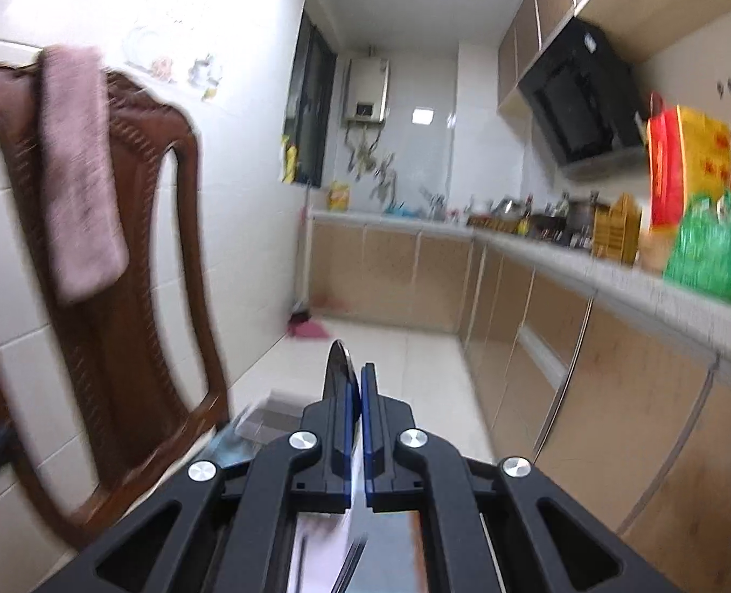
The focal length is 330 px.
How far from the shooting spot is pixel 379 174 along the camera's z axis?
2.680 metres

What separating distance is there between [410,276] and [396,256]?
0.170 metres

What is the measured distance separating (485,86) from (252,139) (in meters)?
1.879

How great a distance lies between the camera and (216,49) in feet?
2.774

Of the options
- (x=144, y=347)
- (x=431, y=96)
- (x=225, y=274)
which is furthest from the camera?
(x=431, y=96)

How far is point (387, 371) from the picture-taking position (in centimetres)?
179.6

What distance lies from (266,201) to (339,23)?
5.831 feet

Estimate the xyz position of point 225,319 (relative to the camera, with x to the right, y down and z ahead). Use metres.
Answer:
(-0.599, 0.102, 1.332)

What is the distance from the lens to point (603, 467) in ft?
1.477

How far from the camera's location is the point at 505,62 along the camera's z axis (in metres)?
1.811

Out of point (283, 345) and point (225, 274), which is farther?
point (283, 345)

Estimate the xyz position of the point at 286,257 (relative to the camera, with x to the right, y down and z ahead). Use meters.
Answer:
(-0.473, -0.235, 1.950)

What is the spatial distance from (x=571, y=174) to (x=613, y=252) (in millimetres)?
1199

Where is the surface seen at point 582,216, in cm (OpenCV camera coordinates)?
(87.7, -31.9, 110.0)

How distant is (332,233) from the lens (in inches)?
92.60

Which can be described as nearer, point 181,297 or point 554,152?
point 181,297

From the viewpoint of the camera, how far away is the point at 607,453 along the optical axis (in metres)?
0.452

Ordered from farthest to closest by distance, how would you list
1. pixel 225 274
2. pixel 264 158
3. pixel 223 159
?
pixel 264 158 → pixel 225 274 → pixel 223 159

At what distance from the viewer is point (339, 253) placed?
2.386 metres

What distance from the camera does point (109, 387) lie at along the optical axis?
0.296 metres

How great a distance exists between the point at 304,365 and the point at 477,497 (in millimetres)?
1758

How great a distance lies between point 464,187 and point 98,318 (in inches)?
95.45

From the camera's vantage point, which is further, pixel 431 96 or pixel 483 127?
pixel 431 96
